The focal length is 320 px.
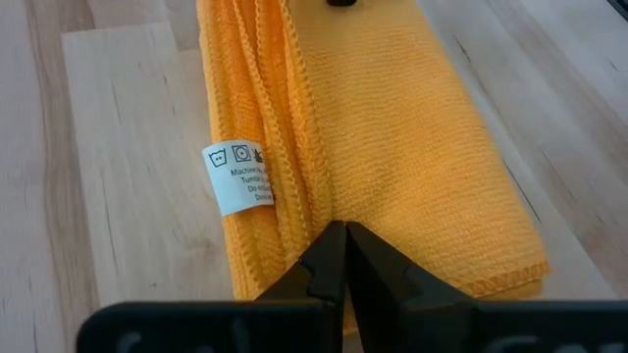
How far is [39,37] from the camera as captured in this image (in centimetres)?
12.5

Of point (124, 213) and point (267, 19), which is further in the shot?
point (267, 19)

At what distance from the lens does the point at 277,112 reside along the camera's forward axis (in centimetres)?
11.6

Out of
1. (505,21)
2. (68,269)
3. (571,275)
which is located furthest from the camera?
(505,21)

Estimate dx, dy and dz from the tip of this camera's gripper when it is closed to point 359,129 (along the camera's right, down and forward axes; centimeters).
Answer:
(0.6, -3.7, 0.7)

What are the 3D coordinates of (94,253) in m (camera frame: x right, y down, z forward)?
(-0.069, 0.023, 0.098)

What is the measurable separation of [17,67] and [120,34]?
3.8 centimetres

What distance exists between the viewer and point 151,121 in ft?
0.390

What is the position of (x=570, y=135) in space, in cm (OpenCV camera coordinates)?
(12.3, -2.2, 15.2)

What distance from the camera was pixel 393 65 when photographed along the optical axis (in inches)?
5.17

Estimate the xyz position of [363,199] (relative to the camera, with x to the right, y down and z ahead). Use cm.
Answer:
(1.6, 0.7, 10.8)

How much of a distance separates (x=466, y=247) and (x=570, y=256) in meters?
0.059

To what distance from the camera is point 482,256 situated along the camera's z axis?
10.1 centimetres

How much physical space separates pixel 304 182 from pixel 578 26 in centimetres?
20.2

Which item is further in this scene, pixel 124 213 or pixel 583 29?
pixel 583 29

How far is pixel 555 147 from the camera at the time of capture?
0.148 metres

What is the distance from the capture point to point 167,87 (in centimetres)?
12.5

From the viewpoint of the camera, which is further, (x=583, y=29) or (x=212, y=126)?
(x=583, y=29)

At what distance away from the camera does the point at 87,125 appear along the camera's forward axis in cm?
11.4

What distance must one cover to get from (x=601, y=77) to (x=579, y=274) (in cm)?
11.9

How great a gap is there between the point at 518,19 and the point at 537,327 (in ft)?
0.672

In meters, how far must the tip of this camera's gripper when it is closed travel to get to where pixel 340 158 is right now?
0.027

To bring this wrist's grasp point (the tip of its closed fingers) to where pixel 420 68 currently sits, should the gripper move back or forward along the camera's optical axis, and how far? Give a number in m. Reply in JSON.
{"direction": "forward", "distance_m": 0.023}

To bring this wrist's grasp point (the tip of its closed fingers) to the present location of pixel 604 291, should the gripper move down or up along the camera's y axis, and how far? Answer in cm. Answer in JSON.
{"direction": "down", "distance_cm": 2.5}

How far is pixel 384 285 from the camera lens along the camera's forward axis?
6.4 cm

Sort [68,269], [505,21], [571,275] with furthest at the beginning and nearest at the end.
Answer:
[505,21], [571,275], [68,269]

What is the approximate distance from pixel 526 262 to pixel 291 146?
8.6 cm
